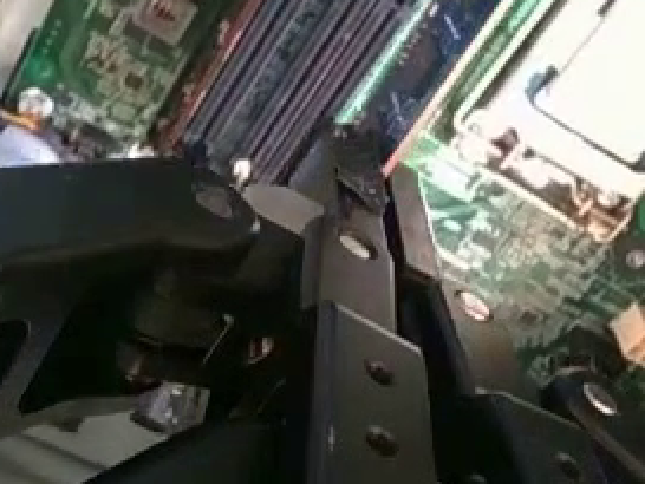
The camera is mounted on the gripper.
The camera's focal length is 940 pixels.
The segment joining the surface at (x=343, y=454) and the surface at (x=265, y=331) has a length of 35mm.
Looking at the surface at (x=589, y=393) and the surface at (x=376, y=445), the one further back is the surface at (x=589, y=393).
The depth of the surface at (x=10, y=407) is 94mm.
